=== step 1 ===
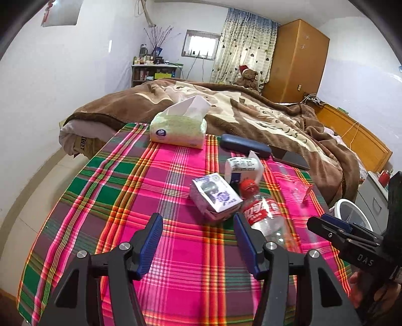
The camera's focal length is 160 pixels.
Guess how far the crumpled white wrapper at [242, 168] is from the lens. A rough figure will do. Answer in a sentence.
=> The crumpled white wrapper at [242, 168] has a depth from the camera of 10 in.
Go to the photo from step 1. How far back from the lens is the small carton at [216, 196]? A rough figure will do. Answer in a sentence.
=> Seen from the camera, the small carton at [216, 196] lies at a depth of 9 in.
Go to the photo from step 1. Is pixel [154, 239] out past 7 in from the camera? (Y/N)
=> N
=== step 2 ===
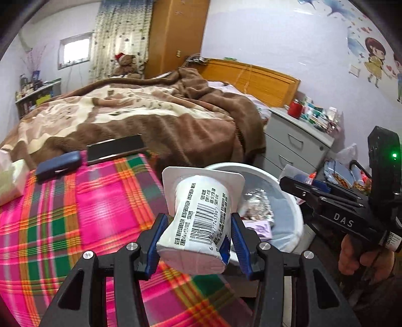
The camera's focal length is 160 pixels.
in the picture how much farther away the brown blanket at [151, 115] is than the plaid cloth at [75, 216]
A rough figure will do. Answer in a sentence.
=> The depth of the brown blanket at [151, 115] exceeds that of the plaid cloth at [75, 216] by 16 in.
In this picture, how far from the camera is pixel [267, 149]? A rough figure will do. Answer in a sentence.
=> In camera coordinates, pixel [267, 149] has a depth of 34 in.
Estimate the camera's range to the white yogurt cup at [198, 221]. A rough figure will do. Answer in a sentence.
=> The depth of the white yogurt cup at [198, 221] is 3 in.
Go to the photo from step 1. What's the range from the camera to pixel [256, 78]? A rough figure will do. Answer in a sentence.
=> From the look of it, pixel [256, 78] is 82 in from the camera.
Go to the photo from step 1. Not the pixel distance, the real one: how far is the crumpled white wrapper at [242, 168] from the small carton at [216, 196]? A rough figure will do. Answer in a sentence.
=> The 3D distance between the crumpled white wrapper at [242, 168] and the small carton at [216, 196] comes to 3 in.
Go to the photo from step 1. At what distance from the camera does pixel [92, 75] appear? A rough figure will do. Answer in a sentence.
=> From the look of it, pixel [92, 75] is 40 in from the camera.
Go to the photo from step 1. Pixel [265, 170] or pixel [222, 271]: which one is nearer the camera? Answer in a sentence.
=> Measured from the camera, the closer of pixel [265, 170] and pixel [222, 271] is pixel [222, 271].
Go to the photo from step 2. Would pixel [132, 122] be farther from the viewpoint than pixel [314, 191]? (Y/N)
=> Y
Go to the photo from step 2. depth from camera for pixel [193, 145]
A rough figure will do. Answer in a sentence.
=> The distance between the camera and pixel [193, 145] comes out to 25 in.
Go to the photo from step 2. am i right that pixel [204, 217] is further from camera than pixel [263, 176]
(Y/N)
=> N
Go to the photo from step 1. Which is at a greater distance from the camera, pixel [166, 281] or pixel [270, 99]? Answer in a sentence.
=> Between pixel [166, 281] and pixel [270, 99], the object deeper in the scene is pixel [270, 99].
